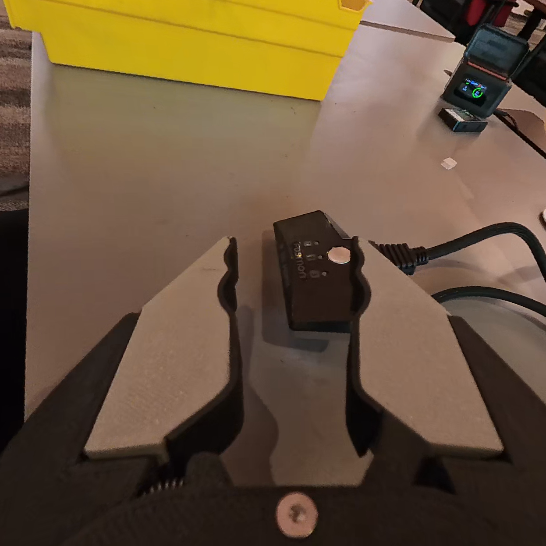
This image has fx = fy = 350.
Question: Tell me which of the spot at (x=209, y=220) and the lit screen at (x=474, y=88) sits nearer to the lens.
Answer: the spot at (x=209, y=220)

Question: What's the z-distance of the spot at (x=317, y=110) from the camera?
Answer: Its depth is about 38.9cm.

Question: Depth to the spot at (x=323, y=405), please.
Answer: 18.5cm from the camera.

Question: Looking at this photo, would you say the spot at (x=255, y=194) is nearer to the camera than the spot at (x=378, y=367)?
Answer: No

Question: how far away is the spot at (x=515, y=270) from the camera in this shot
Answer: About 29.2cm.

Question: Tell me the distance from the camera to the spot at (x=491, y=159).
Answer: That's 41.6cm.

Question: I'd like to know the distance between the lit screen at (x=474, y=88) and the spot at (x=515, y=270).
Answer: roughly 31.7cm

